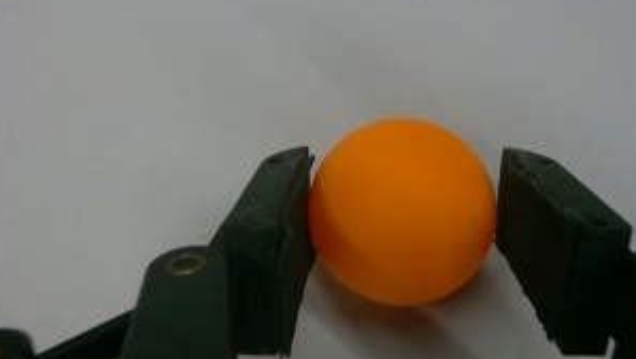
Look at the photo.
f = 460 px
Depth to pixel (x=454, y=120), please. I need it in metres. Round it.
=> 0.13
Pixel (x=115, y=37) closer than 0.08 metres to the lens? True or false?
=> False
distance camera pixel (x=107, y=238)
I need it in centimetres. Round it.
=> 12
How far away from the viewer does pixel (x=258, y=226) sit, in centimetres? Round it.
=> 7
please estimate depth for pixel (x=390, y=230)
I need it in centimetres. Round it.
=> 8
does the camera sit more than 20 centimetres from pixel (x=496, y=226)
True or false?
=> False
